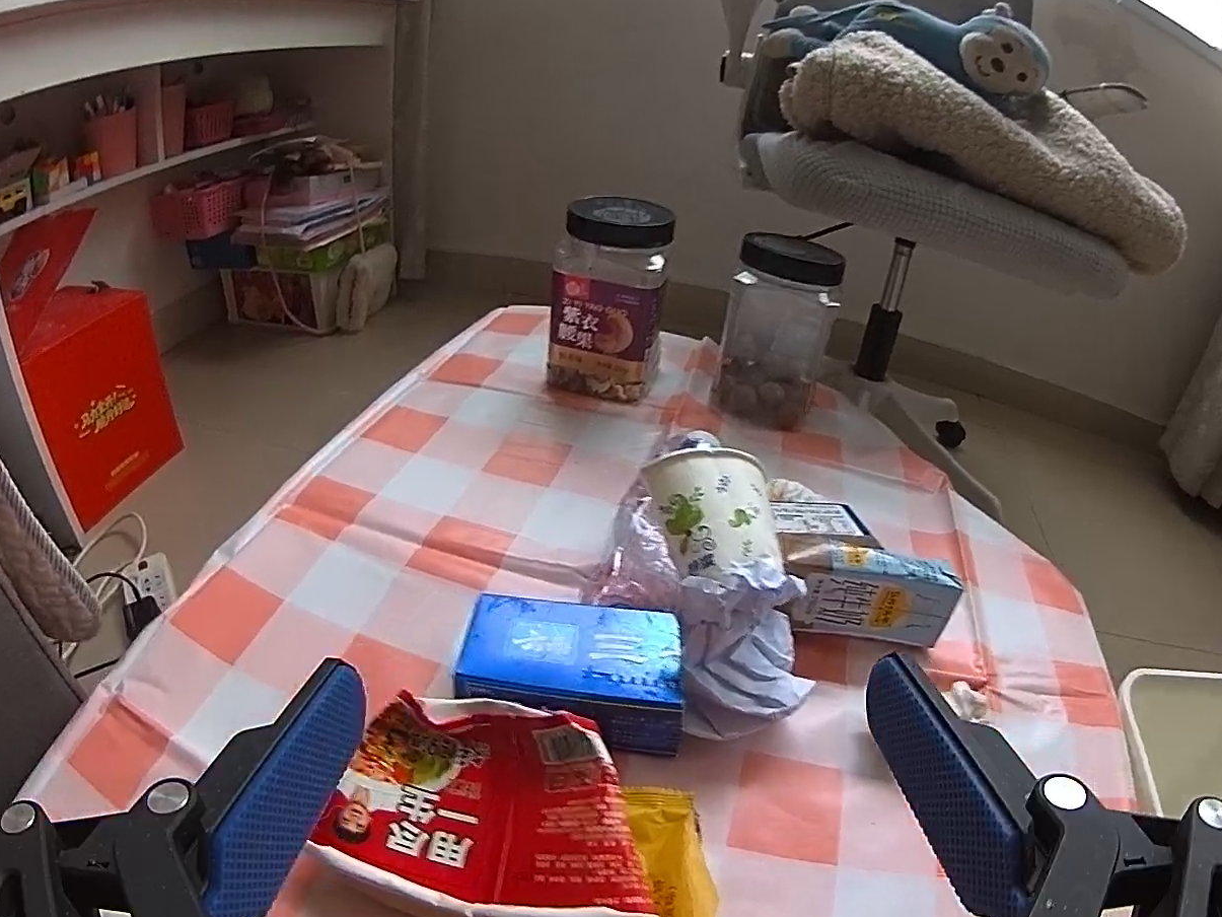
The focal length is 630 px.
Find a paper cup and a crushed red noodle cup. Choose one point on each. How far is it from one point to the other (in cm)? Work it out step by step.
Paper cup: at (710, 503), depth ≈ 32.3 cm
Crushed red noodle cup: at (479, 815), depth ≈ 22.0 cm
Difference in the image plane ≈ 16.0 cm
Depth difference = 32.3 - 22.0 = 10.3 cm
Distance = √(difference in the image plane² + depth difference²) = √(16.0² + 10.3²) = 19.0 cm
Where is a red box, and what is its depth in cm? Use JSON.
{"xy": [90, 361], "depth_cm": 63.7}
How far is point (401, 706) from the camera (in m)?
0.241
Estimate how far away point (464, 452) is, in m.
0.479
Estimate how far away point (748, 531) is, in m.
0.319
